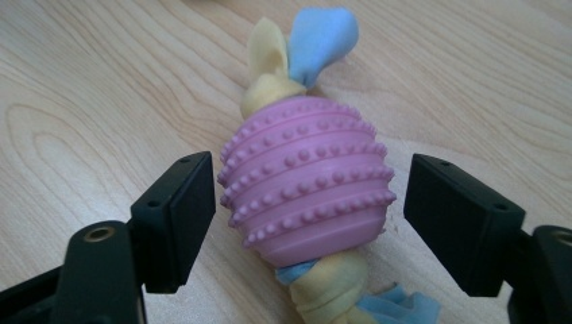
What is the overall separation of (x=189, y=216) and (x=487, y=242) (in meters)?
0.071

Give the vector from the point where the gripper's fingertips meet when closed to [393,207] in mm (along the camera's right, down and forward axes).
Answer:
(39, 13, 16)

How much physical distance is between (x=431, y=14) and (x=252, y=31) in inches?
4.13

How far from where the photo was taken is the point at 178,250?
6.8 cm

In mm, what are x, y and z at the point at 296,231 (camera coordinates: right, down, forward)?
(2, 16, 67)

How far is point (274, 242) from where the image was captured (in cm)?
6.9

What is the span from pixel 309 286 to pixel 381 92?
10.2 cm

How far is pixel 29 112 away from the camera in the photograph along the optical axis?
0.140m

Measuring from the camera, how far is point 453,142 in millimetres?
138

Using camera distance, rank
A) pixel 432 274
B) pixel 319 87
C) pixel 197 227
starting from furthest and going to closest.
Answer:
1. pixel 319 87
2. pixel 432 274
3. pixel 197 227

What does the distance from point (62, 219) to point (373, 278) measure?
13.4 centimetres

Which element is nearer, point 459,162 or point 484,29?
point 459,162

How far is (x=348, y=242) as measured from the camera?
0.226ft

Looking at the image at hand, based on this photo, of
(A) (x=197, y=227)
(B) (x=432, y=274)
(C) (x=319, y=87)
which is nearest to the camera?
(A) (x=197, y=227)

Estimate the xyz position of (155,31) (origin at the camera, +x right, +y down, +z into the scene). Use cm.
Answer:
(-6.9, -6.9, 15.5)

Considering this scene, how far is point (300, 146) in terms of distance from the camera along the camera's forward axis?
2.75 inches

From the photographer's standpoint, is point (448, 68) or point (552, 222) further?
point (448, 68)

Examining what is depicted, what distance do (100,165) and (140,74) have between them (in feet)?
0.160

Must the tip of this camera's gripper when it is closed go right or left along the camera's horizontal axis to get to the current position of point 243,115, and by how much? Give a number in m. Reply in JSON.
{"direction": "left", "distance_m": 0.024}

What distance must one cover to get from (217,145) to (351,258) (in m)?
0.085

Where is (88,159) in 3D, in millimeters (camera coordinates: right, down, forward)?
(-90, -1, 133)

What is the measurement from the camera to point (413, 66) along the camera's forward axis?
0.494 ft

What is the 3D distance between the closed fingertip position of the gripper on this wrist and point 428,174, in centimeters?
4.2

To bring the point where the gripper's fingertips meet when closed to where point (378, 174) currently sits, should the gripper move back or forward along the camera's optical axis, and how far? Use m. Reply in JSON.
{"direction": "back", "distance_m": 0.041}

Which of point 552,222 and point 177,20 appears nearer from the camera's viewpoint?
point 552,222

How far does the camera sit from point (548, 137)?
14.0cm

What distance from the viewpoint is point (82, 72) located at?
14.6 cm
